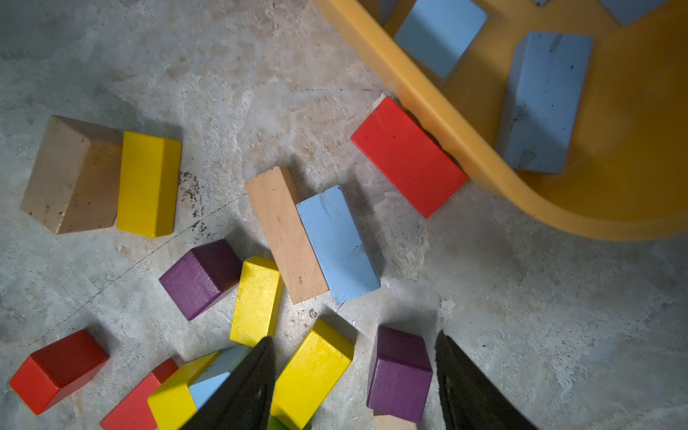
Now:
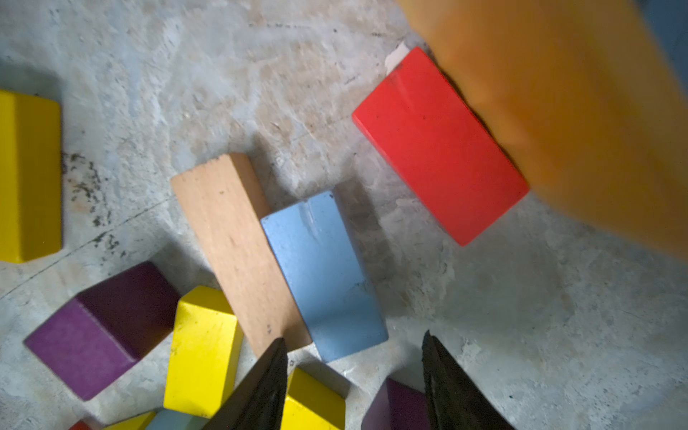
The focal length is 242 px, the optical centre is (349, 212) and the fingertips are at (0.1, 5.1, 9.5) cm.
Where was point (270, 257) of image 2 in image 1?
[301, 229]
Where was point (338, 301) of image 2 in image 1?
[345, 258]
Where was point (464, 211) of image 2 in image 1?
[425, 194]
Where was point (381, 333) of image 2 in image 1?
[376, 283]
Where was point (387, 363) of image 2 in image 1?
[384, 315]
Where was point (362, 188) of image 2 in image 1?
[361, 186]
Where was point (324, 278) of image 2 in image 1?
[335, 242]
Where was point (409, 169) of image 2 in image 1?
[387, 168]
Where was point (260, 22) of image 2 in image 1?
[296, 88]
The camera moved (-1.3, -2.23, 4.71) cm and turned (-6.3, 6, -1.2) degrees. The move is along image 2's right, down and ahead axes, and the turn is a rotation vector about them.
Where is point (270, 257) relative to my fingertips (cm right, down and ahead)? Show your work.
Same point in image 1: (301, 229)
Lens distortion: small
With the camera's turn undone = (301, 229) rotated by (6.3, -6, 1.2) degrees = (274, 201)
Parallax in y = 201 - 257 = -56 px
Pixels from centre = 201 - 212 = -11 px
Depth = (focal length · move down - pixels from centre · move ahead) / parallax = (242 · (-2.23) - (-11) · 4.71) / (-56) = (-539.66 - (-51.81)) / (-56) = -487.85 / (-56) = 8.7 cm
Right of the camera = (x - centre x) · depth / focal length = (270 - 349) · 8.7 / 242 = -2.8 cm
Down from the camera = (y - centre y) · depth / focal length = (257 - 212) · 8.7 / 242 = 1.6 cm
Offset = (right, down, depth) - fingertips = (-2.8, 1.6, 8.7) - (0.1, 5.1, 9.5) = (-2.9, -3.5, -0.8) cm
Between the fingers? no
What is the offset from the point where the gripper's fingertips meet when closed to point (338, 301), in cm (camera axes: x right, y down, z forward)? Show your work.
Same point in image 1: (345, 258)
Lens distortion: small
With the camera's turn undone = (345, 258) rotated by (6.3, -6, 1.2) degrees = (319, 231)
Parallax in y = 231 - 301 = -70 px
Pixels from centre = 231 - 212 = 19 px
Depth = (focal length · move down - pixels from centre · move ahead) / parallax = (242 · (-2.23) - 19 · 4.71) / (-70) = (-539.66 - 89.49) / (-70) = -629.15 / (-70) = 9.0 cm
Right of the camera ≈ -0.4 cm
Down from the camera ≈ 3.1 cm
Offset = (right, down, depth) - fingertips = (-0.4, 3.1, 9.0) - (0.1, 5.1, 9.5) = (-0.5, -2.0, -0.5) cm
Between the fingers? no
